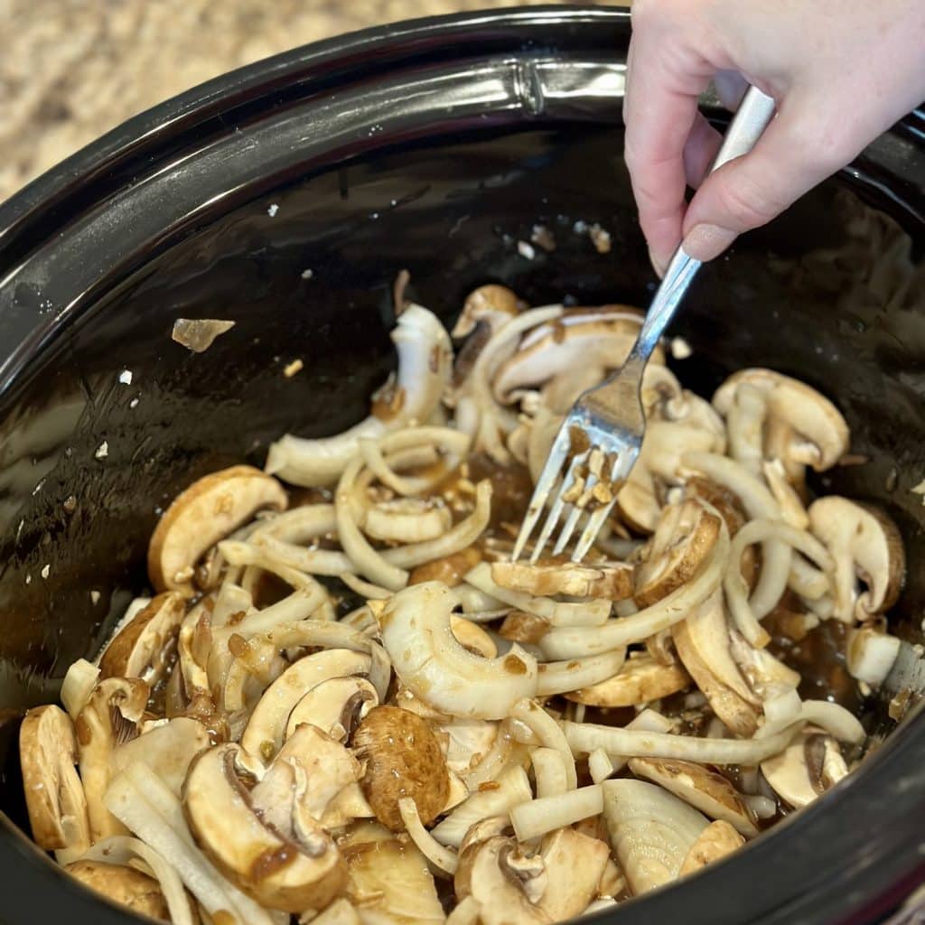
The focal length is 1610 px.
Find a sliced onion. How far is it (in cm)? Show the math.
Location: (673, 744)
Opposite edges: (565, 736), (784, 747)
Size in the image = √((784 − 565)² + (747 − 736)²) = 219 px
True size ≈ 6.0 cm
Distance from the camera = focal length × true size ÷ size in the image = 1610 × 6.0 ÷ 219 = 44.1 cm
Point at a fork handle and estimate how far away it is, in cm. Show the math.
Location: (683, 262)
Opposite edges: (632, 364), (761, 92)
Size in the image = √((761 − 632)² + (364 − 92)²) = 301 px
True size ≈ 8.4 cm
Distance from the camera = focal length × true size ÷ size in the image = 1610 × 8.4 ÷ 301 = 44.9 cm
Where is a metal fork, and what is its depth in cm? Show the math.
Location: (619, 394)
Opposite edges: (534, 561), (763, 94)
Size in the image = √((763 − 534)² + (561 − 94)²) = 520 px
True size ≈ 15.6 cm
Distance from the camera = focal length × true size ÷ size in the image = 1610 × 15.6 ÷ 520 = 48.3 cm
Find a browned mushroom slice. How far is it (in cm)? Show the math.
Location: (261, 836)
Opposite edges: (191, 768), (328, 902)
Size in the image = √((328 − 191)² + (902 − 768)²) = 192 px
True size ≈ 4.5 cm
Distance from the camera = focal length × true size ÷ size in the image = 1610 × 4.5 ÷ 192 = 37.7 cm
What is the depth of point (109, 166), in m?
0.433
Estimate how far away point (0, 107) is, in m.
0.588
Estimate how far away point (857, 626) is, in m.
0.483
